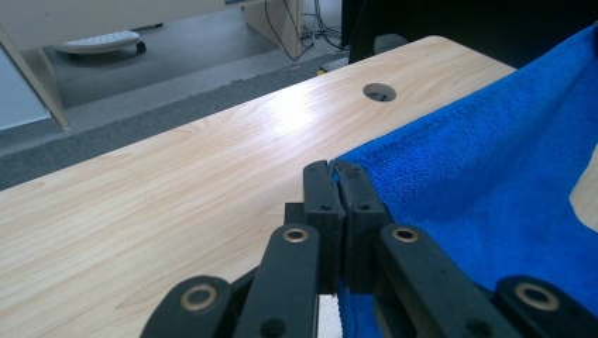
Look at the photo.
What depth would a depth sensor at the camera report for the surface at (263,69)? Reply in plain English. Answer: The distance between the camera and the surface at (263,69) comes out to 1.614m.
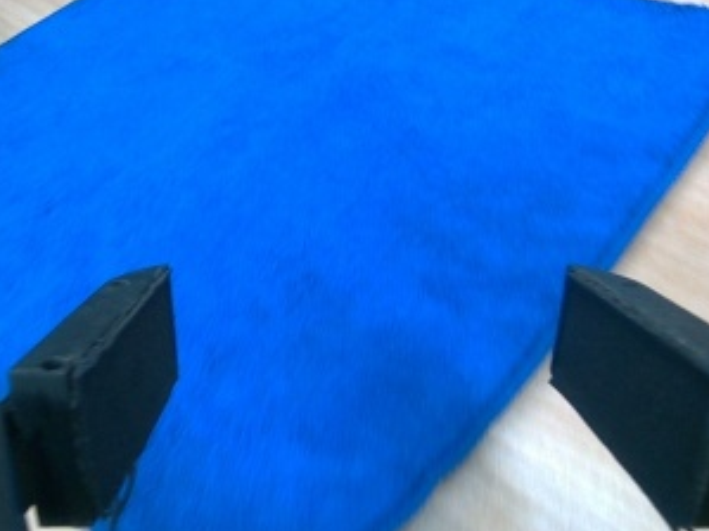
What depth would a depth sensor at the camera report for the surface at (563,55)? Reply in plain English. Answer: The distance between the camera and the surface at (563,55) comes out to 0.226m.
